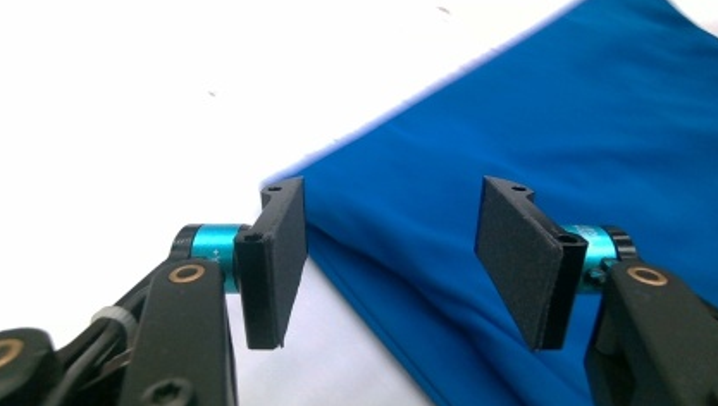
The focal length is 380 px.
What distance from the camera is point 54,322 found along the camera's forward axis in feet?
0.458

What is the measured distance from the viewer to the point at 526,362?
0.144 meters

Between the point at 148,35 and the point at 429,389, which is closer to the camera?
the point at 429,389

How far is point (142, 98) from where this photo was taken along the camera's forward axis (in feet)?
0.676

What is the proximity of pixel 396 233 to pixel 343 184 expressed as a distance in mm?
37

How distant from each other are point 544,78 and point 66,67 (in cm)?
29.2

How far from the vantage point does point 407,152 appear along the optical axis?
19.7cm

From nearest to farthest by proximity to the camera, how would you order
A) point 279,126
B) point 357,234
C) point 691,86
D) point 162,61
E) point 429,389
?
point 429,389 → point 357,234 → point 279,126 → point 162,61 → point 691,86

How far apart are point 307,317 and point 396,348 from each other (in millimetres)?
37

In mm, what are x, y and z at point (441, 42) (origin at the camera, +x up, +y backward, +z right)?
(111, -257, 57)

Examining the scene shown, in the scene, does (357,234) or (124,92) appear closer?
(357,234)

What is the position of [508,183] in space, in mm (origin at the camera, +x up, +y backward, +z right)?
(5, -103, 41)

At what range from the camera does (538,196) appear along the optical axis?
0.187 m

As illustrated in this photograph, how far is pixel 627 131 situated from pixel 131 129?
0.280 m

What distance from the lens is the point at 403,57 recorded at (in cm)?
24.4

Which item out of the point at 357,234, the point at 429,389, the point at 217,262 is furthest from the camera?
the point at 357,234

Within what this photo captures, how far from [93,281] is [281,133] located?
4.23 inches

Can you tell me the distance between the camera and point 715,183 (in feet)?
0.668

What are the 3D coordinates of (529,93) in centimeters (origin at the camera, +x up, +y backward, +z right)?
(6.8, -23.3, 10.7)

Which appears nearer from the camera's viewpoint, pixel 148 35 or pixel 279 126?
pixel 279 126

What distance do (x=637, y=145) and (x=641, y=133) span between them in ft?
0.039

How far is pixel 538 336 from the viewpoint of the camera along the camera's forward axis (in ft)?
0.253

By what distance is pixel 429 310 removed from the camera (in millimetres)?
153
